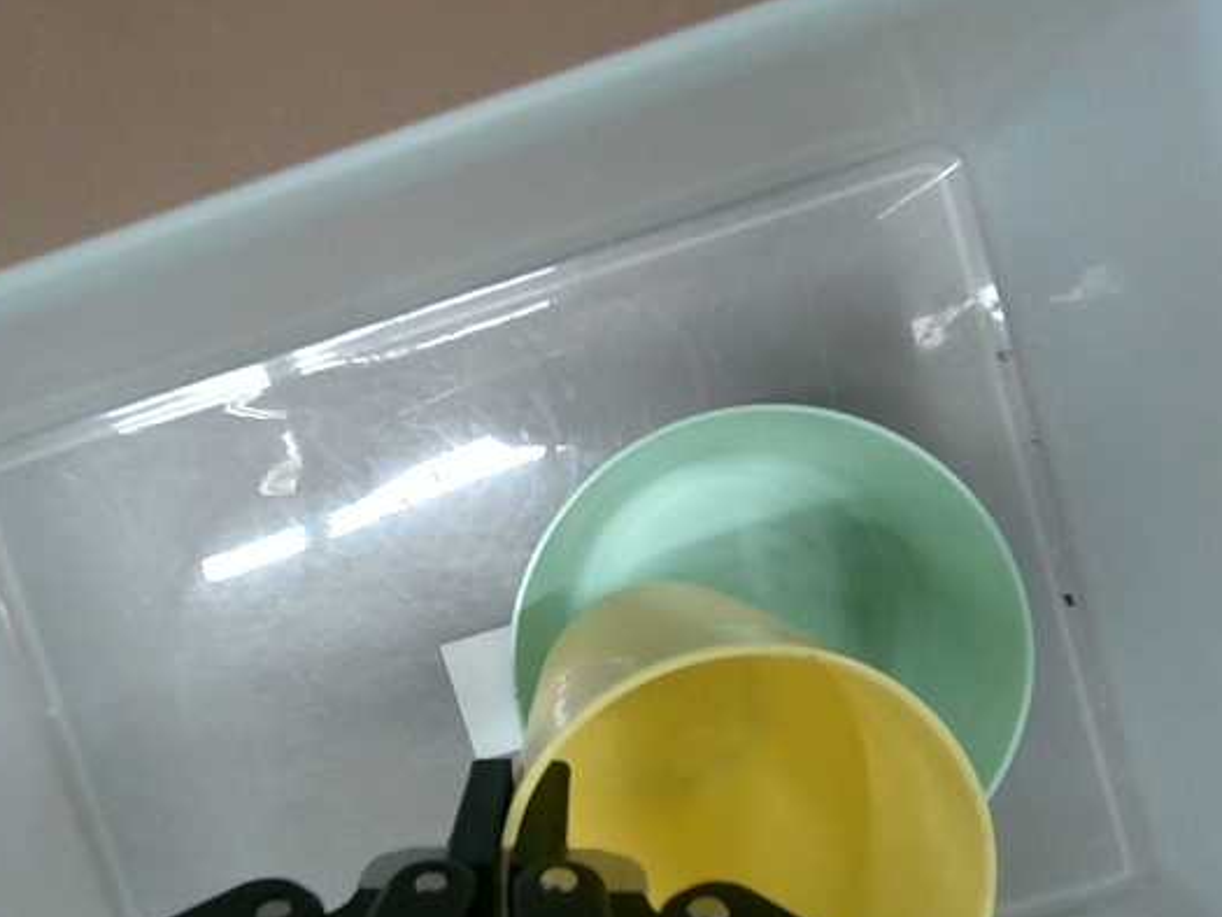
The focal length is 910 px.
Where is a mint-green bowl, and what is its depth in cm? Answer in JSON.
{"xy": [801, 510], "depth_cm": 25.5}
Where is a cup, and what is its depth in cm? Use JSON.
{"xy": [734, 752], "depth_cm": 23.7}
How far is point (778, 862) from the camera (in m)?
0.204
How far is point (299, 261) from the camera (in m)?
0.194
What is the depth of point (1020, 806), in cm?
26.1
